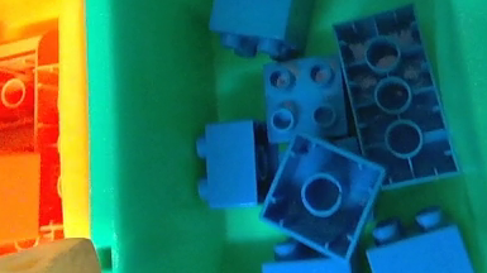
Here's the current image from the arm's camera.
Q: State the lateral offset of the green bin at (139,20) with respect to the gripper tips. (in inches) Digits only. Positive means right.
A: -2.1
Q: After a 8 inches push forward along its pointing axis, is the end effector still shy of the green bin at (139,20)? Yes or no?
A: No.
